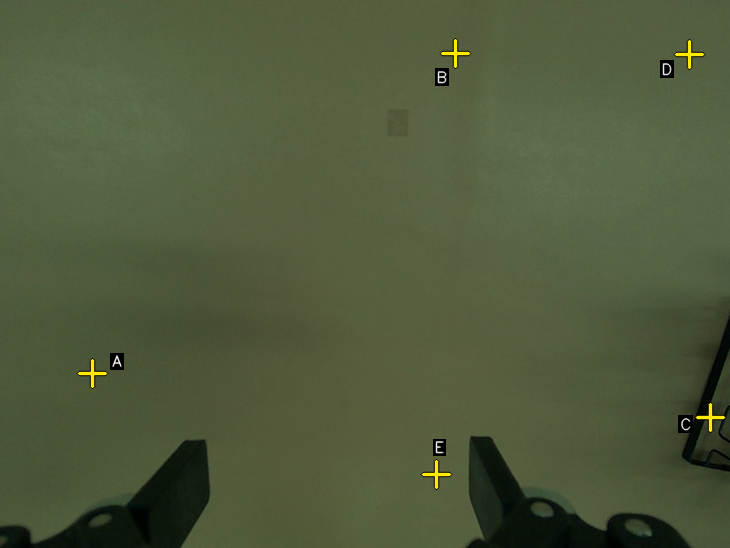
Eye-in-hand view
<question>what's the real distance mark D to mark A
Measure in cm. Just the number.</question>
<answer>80.4</answer>
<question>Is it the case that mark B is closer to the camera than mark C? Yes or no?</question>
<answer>Yes.</answer>
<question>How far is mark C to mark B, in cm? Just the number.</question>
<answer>56.8</answer>
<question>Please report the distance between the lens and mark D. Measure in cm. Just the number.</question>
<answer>49.1</answer>
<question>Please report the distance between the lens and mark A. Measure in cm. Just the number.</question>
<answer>55.7</answer>
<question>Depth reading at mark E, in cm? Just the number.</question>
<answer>58.7</answer>
